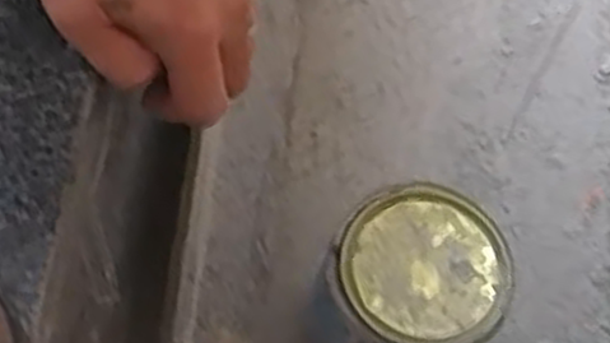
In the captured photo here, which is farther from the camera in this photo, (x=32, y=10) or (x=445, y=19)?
(x=445, y=19)

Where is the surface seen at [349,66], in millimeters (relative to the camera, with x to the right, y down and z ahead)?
(34, -79, 762)

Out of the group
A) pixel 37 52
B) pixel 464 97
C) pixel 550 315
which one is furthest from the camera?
pixel 464 97

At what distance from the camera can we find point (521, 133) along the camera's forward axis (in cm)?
75.2

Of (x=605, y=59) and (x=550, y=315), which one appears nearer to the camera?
(x=550, y=315)

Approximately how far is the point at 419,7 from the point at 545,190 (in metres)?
0.18

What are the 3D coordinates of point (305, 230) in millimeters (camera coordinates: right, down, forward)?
(0, 41, 700)

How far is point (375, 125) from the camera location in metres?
0.74

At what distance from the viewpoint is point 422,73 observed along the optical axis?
2.514 feet

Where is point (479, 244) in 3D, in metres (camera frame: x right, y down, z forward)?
(0.100, 0.042, 0.574)

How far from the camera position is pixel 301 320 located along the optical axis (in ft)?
2.21

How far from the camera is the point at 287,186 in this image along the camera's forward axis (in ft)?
2.34

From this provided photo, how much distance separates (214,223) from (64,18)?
236mm

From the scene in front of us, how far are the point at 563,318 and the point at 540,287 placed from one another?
0.085 ft

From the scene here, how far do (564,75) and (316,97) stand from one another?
0.632 ft

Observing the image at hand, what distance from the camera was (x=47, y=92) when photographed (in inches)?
15.21

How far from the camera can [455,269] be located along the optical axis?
1.877 ft

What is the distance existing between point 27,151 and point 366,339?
0.812ft

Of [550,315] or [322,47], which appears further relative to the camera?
[322,47]

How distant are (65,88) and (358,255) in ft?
0.76

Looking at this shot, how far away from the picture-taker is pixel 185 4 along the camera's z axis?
379 millimetres

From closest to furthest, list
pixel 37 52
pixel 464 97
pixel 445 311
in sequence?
pixel 37 52 → pixel 445 311 → pixel 464 97

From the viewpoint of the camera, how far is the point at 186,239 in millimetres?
562
